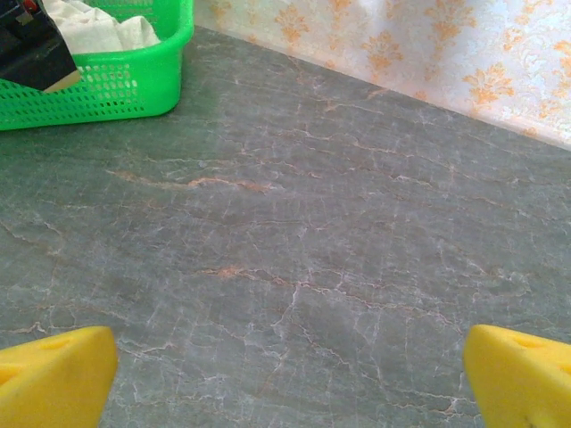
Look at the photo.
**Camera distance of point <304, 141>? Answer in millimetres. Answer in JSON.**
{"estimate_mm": 407}

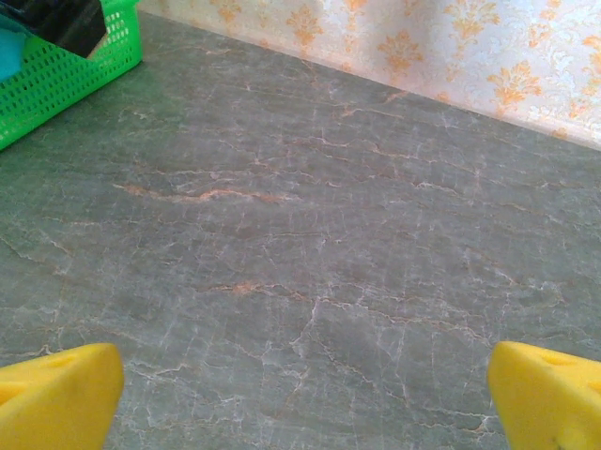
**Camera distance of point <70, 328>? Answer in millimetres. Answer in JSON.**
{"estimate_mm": 280}

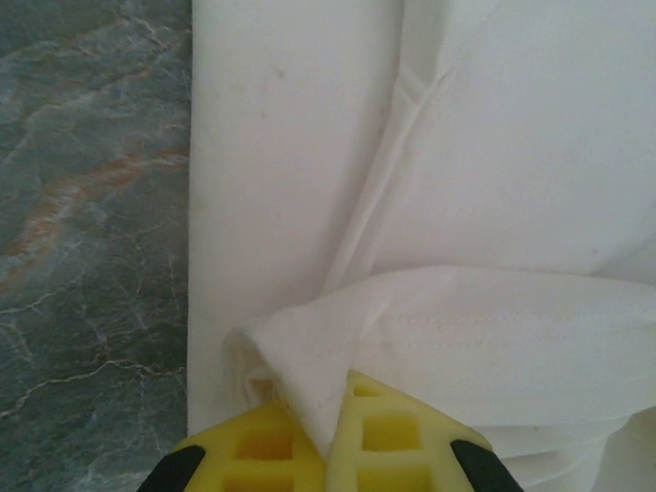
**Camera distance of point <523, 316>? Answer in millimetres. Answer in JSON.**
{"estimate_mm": 120}

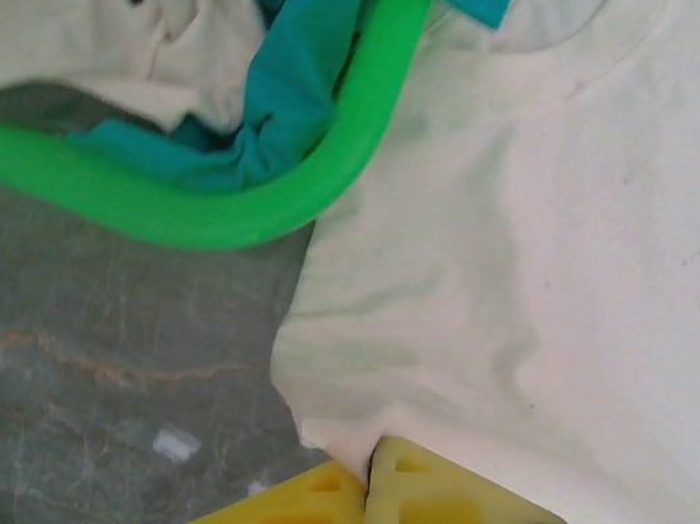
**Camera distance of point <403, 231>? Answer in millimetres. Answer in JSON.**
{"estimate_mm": 266}

